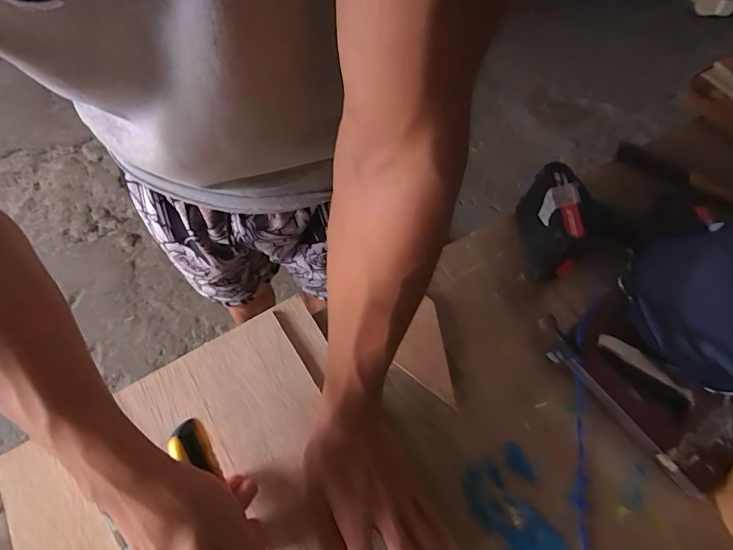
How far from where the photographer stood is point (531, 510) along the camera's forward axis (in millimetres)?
360

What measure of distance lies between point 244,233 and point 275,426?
0.22 m

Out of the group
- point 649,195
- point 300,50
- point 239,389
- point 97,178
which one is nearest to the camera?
point 300,50

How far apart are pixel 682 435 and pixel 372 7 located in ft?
1.37

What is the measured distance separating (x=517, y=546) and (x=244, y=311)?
696 mm

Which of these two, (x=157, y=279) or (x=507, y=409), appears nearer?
(x=507, y=409)

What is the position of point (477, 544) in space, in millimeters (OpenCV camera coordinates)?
(90, 220, 349)

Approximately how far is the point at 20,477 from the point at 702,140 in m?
0.90

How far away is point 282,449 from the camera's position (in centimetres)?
36.7

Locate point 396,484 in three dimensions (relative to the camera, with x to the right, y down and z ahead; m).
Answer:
(0.023, 0.164, 0.332)

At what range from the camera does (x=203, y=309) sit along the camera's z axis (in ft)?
4.27

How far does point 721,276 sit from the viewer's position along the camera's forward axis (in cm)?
41.7

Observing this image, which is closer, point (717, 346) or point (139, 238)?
point (717, 346)

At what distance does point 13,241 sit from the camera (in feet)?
0.89

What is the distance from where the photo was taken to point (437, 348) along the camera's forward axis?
0.42 m

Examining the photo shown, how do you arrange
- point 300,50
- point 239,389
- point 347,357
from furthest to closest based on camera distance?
point 239,389
point 347,357
point 300,50

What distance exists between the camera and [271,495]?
1.148 feet

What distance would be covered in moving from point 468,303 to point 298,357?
0.19 meters

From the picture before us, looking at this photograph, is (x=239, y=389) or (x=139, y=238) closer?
(x=239, y=389)

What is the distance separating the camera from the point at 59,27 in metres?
0.19

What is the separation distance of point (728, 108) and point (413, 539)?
671 mm

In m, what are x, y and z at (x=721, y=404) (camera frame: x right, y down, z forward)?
(0.316, 0.116, 0.389)

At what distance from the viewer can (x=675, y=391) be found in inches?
15.53
